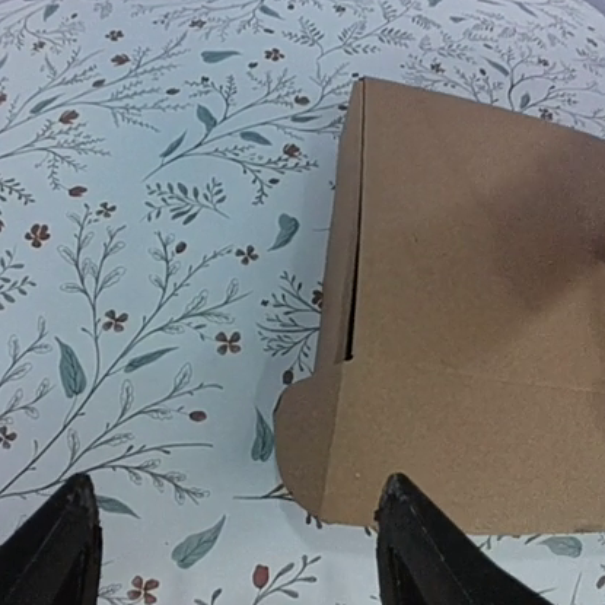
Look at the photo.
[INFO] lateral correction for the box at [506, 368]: right
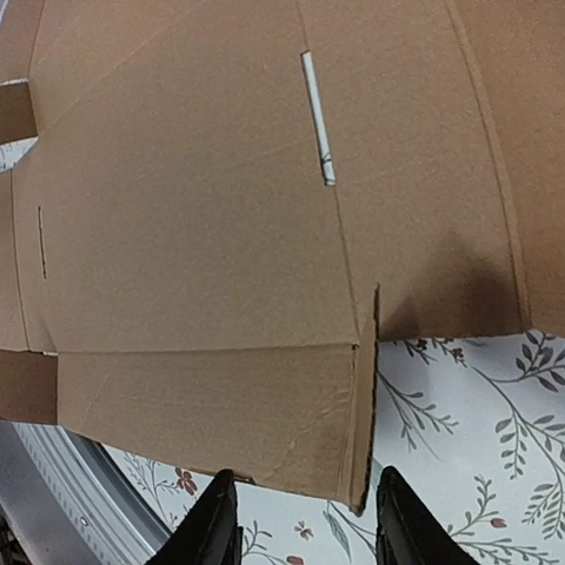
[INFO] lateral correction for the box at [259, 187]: left
